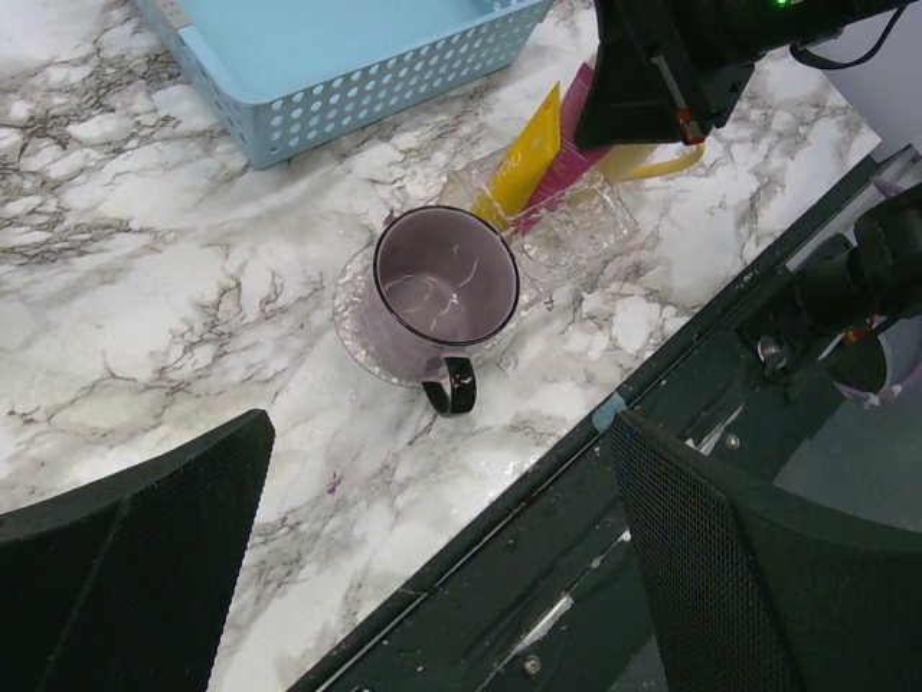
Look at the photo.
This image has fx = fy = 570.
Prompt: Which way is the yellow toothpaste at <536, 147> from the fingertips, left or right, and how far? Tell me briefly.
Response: It's 47 mm right.

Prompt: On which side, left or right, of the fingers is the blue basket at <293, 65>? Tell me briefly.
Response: Going by the photo, left.

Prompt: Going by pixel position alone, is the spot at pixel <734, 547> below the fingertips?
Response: Yes.

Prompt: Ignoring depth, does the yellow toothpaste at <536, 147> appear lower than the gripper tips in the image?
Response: No.

